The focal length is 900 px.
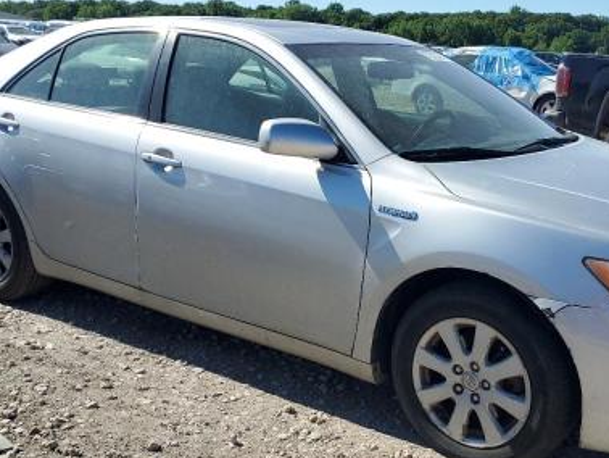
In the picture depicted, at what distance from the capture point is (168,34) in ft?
14.3

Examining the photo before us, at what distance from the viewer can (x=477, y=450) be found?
10.8 ft

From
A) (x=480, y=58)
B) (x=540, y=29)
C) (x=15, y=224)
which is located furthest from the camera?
(x=540, y=29)

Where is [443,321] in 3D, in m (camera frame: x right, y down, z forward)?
(0.51, 0.34, 3.26)

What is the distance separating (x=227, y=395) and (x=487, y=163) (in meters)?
1.51

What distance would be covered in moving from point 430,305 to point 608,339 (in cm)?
66

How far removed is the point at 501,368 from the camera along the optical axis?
3147 millimetres

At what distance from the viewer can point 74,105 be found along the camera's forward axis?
4585mm

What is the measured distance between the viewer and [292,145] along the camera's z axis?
3.49m

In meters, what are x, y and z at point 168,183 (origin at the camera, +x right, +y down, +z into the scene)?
(-0.59, -0.20, 4.02)

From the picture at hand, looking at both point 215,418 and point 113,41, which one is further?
point 113,41

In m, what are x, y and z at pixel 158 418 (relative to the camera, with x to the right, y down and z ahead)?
(-0.60, 0.78, 3.76)

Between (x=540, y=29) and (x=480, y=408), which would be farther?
(x=540, y=29)

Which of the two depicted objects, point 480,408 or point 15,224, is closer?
point 480,408

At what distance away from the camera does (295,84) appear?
151 inches

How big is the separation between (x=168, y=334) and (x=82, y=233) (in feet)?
2.23

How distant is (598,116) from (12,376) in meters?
7.36

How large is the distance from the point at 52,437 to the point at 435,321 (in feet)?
5.11

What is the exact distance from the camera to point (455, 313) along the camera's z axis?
3216 millimetres

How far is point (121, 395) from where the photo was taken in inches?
157

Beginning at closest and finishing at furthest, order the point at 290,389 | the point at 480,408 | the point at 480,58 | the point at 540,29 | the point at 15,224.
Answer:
the point at 480,408, the point at 290,389, the point at 15,224, the point at 480,58, the point at 540,29

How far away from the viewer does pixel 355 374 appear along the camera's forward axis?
11.9 ft

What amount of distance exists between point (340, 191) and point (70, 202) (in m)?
1.57
